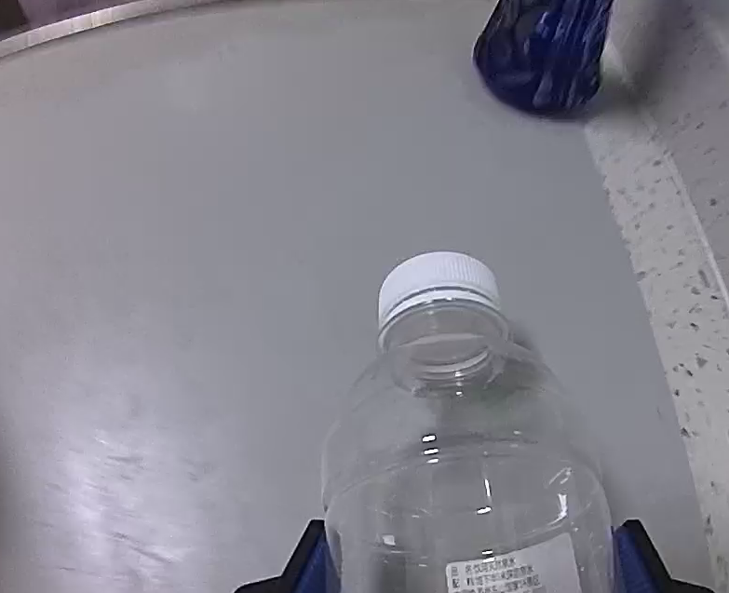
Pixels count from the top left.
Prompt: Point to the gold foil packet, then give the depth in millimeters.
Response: not in this picture

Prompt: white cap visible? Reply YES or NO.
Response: YES

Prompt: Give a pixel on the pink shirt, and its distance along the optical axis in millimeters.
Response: can't see any pink shirt

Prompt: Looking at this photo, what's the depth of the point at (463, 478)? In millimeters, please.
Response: 104 mm

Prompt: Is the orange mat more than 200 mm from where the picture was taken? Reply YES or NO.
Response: not in this picture

